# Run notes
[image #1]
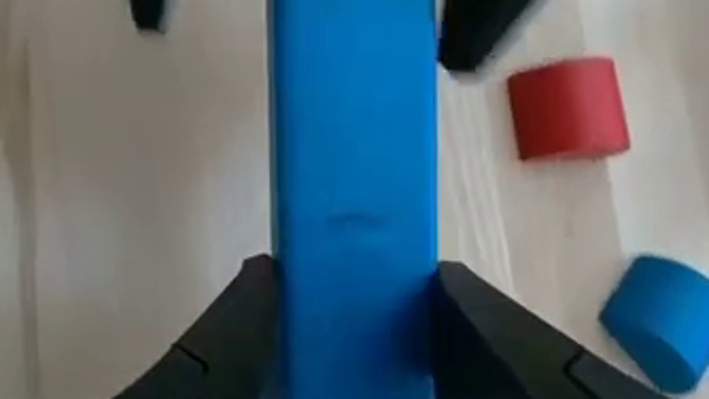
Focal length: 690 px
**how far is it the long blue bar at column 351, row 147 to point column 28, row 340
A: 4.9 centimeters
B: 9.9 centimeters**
B

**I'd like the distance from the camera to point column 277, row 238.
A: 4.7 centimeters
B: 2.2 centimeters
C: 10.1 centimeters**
C

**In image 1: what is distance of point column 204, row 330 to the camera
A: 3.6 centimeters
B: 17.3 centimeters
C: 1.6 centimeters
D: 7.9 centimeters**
D

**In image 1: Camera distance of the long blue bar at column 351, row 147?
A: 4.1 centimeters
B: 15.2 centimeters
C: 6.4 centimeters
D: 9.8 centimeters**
D

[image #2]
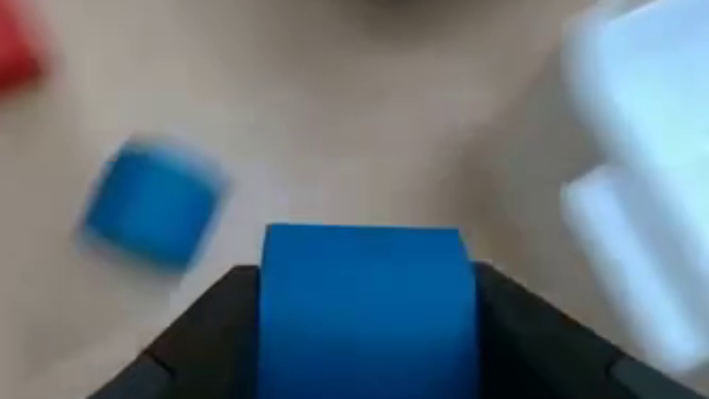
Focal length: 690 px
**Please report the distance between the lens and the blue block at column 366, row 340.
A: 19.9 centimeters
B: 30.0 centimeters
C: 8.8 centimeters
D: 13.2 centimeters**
C

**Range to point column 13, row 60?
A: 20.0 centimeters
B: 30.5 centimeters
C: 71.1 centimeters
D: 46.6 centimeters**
A

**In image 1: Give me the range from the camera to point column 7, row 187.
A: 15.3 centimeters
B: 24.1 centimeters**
A

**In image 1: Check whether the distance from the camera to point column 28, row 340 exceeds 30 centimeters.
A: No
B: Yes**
A

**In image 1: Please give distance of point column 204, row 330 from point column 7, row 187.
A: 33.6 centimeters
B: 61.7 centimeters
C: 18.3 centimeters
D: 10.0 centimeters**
D

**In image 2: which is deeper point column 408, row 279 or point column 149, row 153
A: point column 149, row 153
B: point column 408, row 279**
A

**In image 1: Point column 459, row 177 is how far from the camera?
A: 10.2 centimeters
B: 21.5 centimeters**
B

